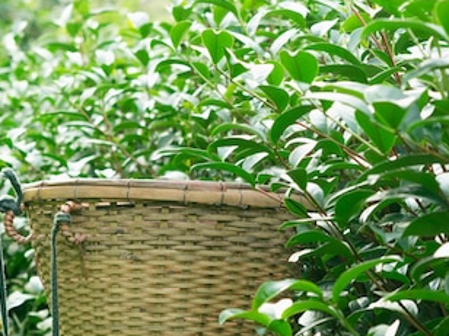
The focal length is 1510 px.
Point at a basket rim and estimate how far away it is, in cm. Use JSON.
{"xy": [153, 191], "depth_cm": 192.2}
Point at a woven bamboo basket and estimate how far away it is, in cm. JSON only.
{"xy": [164, 317], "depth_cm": 197.3}
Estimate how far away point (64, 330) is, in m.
2.063
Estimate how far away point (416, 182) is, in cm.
163.1
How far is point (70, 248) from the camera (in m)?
1.998
